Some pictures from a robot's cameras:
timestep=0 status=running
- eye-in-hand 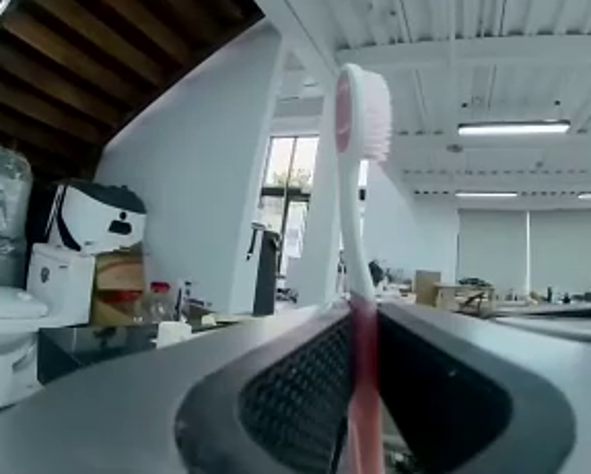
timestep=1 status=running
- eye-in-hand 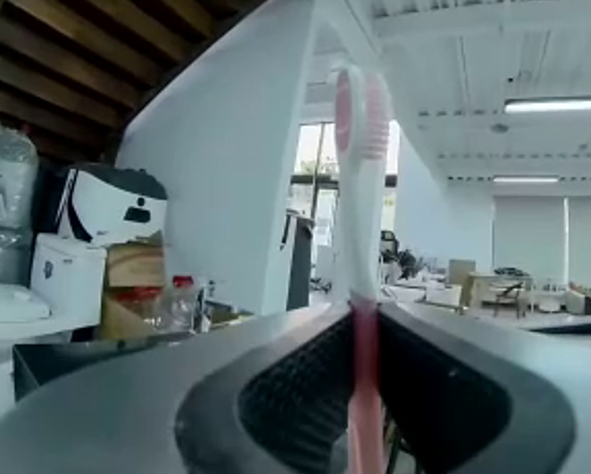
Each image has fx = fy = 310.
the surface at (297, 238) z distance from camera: 229 centimeters.
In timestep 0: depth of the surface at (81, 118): 239 centimeters.
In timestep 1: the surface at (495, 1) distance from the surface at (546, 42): 70 centimeters.
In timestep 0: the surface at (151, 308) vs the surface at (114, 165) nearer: The surface at (151, 308).
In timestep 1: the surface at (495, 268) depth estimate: 553 centimeters.
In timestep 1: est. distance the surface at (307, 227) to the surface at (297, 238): 14 centimeters.
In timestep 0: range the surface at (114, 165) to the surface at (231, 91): 134 centimeters.
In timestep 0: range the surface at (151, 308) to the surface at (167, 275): 32 centimeters.
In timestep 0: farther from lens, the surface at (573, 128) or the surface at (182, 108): The surface at (573, 128).
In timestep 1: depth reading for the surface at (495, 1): 146 centimeters.
